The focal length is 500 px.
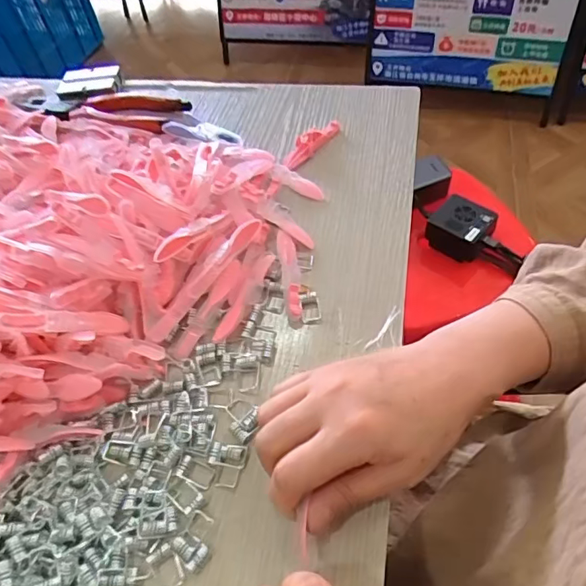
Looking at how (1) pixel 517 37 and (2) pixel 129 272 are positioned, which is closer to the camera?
(2) pixel 129 272

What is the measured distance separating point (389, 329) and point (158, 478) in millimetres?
177

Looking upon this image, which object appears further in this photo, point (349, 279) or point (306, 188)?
point (306, 188)

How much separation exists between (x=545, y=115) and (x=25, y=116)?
5.288 ft

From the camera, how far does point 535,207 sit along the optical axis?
151.4 cm

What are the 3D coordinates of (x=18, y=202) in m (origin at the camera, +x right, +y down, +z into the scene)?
(-0.229, -0.075, 0.427)

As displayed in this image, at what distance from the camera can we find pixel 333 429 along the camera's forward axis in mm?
248

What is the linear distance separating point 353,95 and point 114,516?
43.4 centimetres

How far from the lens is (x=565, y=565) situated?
21.4 centimetres

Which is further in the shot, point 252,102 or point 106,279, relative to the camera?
point 252,102

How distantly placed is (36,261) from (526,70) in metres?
1.697

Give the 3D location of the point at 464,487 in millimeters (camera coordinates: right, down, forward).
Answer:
(118, 134, 343)

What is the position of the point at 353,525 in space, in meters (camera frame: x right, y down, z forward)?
(0.034, 0.128, 0.276)

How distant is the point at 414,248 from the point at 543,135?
114.1 centimetres

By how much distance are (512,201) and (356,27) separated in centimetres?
82.8

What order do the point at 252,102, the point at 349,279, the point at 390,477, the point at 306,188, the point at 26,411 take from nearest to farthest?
the point at 390,477, the point at 26,411, the point at 349,279, the point at 306,188, the point at 252,102

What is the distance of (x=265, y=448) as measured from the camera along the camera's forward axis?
0.862 ft

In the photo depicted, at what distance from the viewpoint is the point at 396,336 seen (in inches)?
13.84

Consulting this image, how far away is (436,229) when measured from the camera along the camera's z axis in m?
0.722

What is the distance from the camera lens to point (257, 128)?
1.633 feet

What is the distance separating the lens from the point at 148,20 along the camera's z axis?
7.687ft

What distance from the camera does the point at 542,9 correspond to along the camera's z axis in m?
1.549

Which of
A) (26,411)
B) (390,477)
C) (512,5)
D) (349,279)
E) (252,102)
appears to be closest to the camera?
(390,477)
